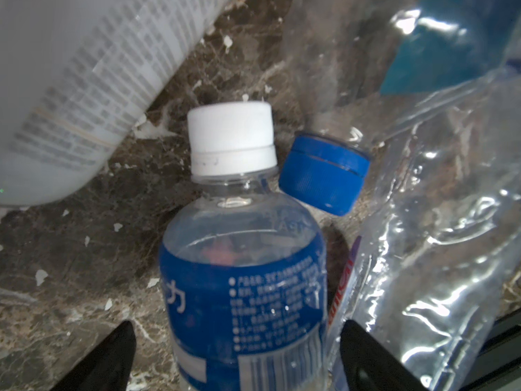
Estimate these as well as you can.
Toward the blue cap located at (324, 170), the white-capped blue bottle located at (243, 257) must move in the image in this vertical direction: up.
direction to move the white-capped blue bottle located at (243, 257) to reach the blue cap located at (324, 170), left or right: right
